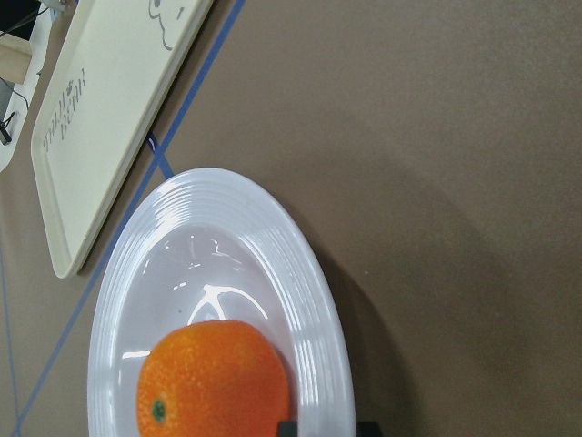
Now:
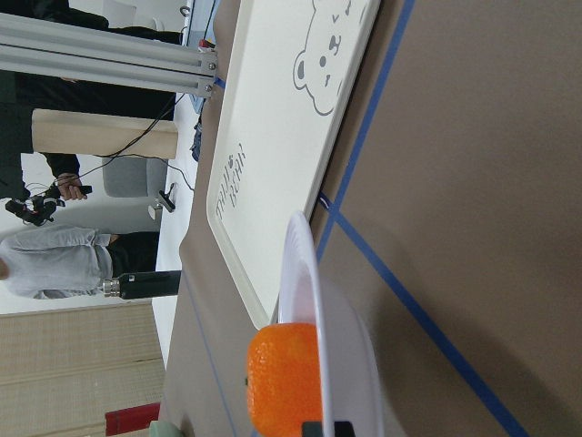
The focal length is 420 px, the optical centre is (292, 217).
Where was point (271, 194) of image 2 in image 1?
[102, 129]
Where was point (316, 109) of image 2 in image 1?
[164, 42]
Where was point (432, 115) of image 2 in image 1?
[265, 65]
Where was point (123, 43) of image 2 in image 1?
out of view
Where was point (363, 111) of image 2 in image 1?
[206, 52]
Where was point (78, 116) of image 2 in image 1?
out of view
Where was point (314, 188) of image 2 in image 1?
[142, 125]
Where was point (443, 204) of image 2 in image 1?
[256, 157]
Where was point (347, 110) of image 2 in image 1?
[193, 49]
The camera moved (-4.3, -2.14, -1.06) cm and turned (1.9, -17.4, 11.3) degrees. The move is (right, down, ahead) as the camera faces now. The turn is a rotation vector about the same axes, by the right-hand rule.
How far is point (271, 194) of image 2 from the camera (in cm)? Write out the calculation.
Same point in image 1: (102, 129)
Lens distortion: small
With the camera's turn undone = (102, 129) rotated by (-1.9, 17.4, -11.3) degrees = (230, 174)
Shift in x = 230 − 271 = -41 px
Pixels from centre = 230 − 292 = -62 px
Depth = (focal length × move right − pixels from centre × move ahead) ÷ shift = (420 × (-4.3) − (-62) × (-1.06)) ÷ (-41) = (-1806 − 65.72) ÷ (-41) = -1871.72 ÷ (-41) = 45.7 cm
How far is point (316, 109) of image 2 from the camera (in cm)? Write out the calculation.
Same point in image 1: (164, 42)
Lens distortion: small
With the camera's turn undone = (164, 42) rotated by (-1.9, 17.4, -11.3) degrees = (267, 81)
Shift in x = 267 − 316 = -49 px
Pixels from centre = 267 − 292 = -25 px
Depth = (focal length × move right − pixels from centre × move ahead) ÷ shift = (420 × (-4.3) − (-25) × (-1.06)) ÷ (-49) = (-1806 − 26.5) ÷ (-49) = -1832.5 ÷ (-49) = 37.4 cm
